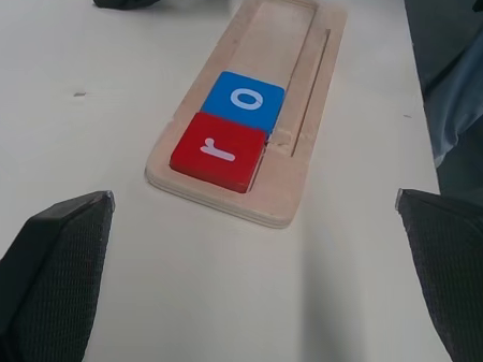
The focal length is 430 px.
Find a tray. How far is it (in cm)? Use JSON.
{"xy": [292, 121], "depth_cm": 17.9}
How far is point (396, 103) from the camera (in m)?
0.208
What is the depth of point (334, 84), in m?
0.211
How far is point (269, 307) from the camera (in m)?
0.132
